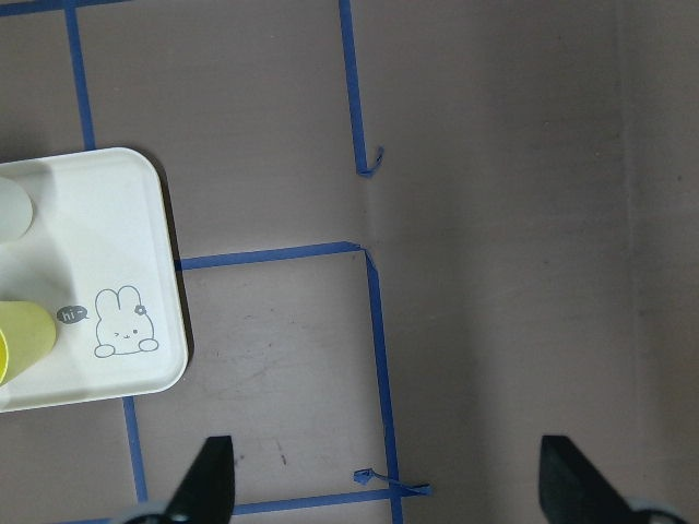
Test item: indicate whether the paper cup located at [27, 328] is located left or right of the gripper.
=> left
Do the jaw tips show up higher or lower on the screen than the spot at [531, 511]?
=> higher
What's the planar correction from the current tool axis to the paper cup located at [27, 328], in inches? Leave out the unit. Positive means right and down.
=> (-11, 1)
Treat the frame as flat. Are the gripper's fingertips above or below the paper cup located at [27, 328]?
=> below
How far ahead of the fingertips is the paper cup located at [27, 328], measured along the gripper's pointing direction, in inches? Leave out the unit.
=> 10
